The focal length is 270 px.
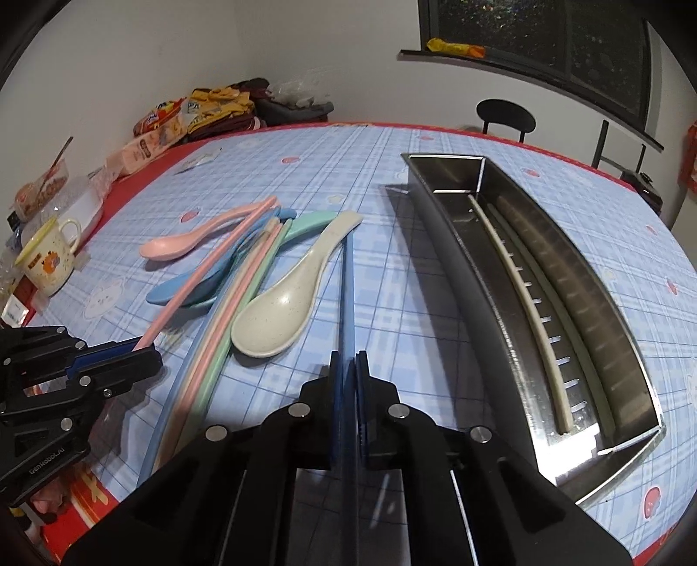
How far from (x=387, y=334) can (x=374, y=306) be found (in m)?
0.022

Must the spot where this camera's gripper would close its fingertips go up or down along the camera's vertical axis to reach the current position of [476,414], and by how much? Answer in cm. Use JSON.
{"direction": "down", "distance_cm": 2.7}

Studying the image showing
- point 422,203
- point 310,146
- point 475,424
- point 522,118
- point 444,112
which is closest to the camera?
point 475,424

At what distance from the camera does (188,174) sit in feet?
1.243

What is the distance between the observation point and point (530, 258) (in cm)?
17.9

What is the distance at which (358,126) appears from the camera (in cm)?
44.9

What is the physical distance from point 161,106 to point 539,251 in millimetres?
956

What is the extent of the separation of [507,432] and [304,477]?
9.5 cm

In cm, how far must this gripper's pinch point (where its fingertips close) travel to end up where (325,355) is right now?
2.0

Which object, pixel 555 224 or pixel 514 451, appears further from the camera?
pixel 555 224

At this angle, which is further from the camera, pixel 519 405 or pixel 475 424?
pixel 475 424

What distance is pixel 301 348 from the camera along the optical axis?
0.487 ft

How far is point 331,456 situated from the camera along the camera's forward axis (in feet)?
0.217

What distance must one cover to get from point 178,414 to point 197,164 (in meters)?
0.458

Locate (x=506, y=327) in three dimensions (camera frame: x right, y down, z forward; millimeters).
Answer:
(69, 16, 100)

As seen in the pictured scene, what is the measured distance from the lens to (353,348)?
14.0 cm

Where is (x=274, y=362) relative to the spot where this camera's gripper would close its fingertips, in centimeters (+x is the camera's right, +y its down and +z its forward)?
(-4.2, 0.5, 1.4)

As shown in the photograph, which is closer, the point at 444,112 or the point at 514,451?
the point at 514,451

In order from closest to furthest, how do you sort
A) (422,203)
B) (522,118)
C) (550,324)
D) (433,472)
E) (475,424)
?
(433,472) < (475,424) < (550,324) < (422,203) < (522,118)

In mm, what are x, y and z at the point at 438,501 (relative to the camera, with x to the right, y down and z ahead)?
(20, 48, 44)

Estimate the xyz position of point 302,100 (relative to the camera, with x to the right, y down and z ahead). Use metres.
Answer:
(-0.173, -0.732, 0.840)

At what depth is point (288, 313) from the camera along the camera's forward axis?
15.1 centimetres

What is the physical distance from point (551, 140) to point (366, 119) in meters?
0.921

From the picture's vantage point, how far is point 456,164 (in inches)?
9.24

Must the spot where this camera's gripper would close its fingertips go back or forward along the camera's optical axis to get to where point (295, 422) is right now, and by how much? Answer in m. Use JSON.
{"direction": "back", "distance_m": 0.055}

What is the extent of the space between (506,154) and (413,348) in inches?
15.74

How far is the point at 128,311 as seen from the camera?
0.177 metres
